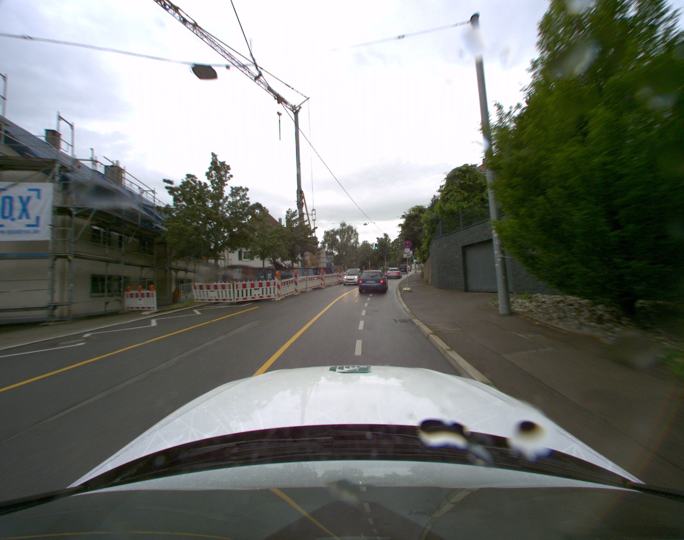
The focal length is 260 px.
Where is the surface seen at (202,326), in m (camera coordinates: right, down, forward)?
(-4.18, 1.64, 7.38)

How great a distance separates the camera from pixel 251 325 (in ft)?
23.5

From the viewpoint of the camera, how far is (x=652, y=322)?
4552mm

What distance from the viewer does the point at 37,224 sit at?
1060cm

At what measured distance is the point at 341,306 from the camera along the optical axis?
407 inches

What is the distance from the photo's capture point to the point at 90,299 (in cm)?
1352

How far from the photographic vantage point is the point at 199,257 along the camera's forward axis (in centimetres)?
2260

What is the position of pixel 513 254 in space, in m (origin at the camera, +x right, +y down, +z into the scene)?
(3.60, -0.29, 5.53)

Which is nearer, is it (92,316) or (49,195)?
(49,195)

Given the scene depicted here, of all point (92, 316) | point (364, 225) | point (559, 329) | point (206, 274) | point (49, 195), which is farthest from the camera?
point (364, 225)

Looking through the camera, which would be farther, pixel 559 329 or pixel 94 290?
pixel 94 290

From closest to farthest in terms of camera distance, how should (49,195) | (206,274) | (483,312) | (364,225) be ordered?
1. (483,312)
2. (49,195)
3. (206,274)
4. (364,225)

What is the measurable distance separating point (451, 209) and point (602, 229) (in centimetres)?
1358

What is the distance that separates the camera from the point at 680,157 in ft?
11.5

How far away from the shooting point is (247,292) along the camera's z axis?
13.4 meters

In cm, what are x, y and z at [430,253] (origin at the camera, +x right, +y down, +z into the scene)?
(593, -103, 1817)

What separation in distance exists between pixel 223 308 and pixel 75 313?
8363 millimetres

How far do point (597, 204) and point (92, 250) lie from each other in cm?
2018

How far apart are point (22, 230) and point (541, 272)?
1819 centimetres

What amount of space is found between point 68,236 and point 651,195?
1960 cm

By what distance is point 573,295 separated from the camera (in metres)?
5.25

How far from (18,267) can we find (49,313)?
2457 millimetres
